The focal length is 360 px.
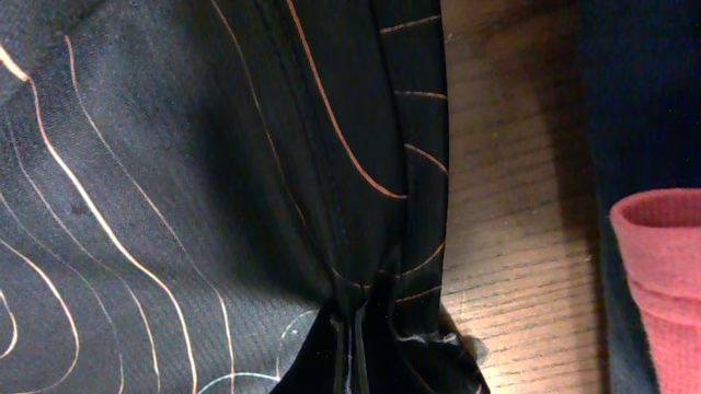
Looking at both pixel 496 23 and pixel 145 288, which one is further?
pixel 145 288

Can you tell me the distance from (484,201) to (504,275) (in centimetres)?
2.3

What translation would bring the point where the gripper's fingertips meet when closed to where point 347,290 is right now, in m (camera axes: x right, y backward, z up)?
(0.000, 0.004, 0.011)

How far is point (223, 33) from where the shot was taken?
70mm

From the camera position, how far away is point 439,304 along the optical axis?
0.308ft

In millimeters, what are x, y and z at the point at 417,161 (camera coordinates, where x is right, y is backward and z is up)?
(16, -80, 8)

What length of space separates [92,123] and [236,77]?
35mm

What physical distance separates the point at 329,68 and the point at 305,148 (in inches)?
0.71

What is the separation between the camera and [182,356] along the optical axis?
108mm

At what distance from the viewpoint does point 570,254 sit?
90 millimetres

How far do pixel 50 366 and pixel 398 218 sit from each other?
4.74 inches

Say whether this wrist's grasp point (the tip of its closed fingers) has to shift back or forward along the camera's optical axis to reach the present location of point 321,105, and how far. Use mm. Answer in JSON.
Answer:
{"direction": "back", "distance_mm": 18}

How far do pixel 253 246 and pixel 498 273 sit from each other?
2.52 inches

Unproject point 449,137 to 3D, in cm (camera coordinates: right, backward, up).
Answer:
(2.3, -7.9, 1.3)

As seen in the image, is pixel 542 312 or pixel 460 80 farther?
pixel 542 312

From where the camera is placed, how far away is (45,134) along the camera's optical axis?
0.080 meters

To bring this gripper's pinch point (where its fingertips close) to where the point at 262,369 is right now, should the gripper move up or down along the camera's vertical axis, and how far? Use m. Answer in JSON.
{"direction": "down", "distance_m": 0.018}

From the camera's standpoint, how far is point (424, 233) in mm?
86

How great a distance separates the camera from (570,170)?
82 mm

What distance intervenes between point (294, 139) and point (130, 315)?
2.90 inches

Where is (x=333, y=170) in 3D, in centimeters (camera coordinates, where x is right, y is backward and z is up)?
(-0.3, -8.2, 0.6)

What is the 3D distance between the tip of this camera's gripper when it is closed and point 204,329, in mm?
43

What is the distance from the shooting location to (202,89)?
7.5cm

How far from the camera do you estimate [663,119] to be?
0.220 ft
